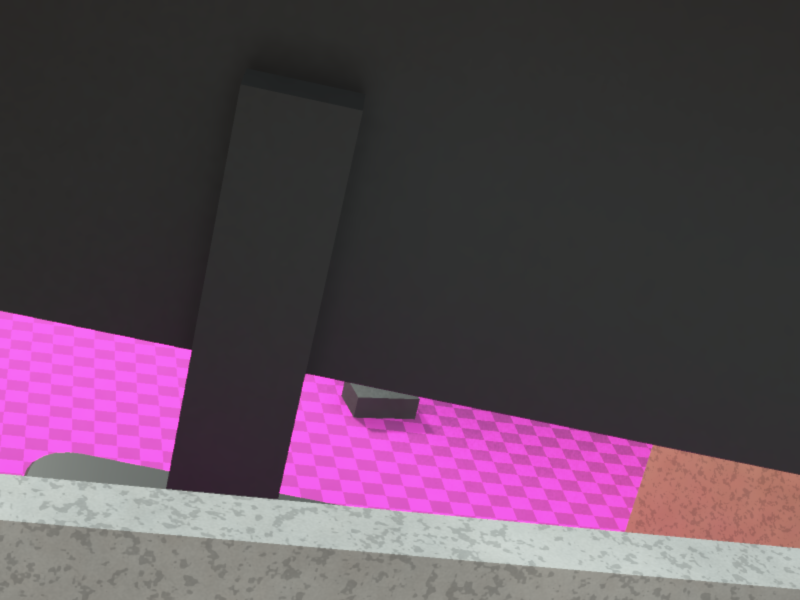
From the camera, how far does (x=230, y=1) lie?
2.396 ft

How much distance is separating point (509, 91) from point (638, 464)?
41.0 centimetres

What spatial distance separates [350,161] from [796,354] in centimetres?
24.1

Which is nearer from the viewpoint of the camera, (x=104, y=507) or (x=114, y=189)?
(x=104, y=507)

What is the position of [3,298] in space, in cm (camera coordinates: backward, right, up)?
(-79.3, -19.2, 0.1)

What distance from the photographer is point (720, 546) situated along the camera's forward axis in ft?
1.451

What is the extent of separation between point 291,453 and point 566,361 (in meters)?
0.255

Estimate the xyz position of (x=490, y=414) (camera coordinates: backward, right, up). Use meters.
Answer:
(-1.101, 0.061, -0.077)

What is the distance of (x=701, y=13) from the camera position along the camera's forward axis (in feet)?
2.387

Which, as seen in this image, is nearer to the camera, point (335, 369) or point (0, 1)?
point (0, 1)

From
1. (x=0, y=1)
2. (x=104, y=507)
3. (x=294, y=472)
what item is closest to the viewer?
(x=104, y=507)

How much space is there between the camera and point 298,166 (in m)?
0.734

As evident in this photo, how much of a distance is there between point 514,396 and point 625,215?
0.108m

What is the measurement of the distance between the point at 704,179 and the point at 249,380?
0.234 meters

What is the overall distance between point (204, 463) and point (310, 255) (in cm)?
12.3

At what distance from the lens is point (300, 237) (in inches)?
29.43

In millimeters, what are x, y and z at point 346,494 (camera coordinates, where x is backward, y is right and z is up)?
(-969, -32, -115)

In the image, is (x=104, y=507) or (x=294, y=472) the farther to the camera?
(x=294, y=472)

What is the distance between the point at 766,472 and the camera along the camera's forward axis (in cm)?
89.3

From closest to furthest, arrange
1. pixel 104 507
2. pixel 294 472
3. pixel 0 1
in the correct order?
pixel 104 507, pixel 0 1, pixel 294 472

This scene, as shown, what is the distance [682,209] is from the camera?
2.513 ft

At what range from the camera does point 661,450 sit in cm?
94.6

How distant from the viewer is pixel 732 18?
0.728 metres
